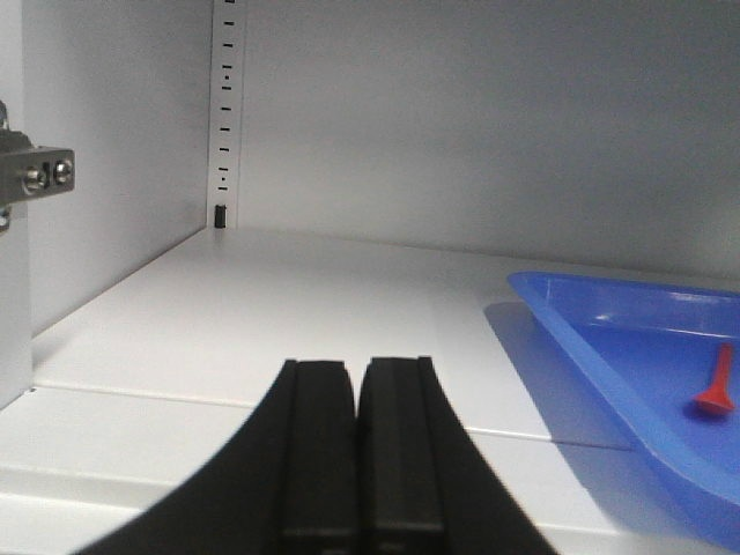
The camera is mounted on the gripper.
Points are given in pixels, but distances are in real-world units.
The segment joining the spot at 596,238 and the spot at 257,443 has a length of 558 millimetres.
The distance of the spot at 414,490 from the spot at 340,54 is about 519 millimetres.
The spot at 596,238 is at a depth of 577 millimetres.
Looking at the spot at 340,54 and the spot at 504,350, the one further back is the spot at 340,54.
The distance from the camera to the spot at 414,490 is 76 millimetres.
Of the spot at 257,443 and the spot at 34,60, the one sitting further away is the spot at 34,60.
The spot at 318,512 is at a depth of 71 millimetres.
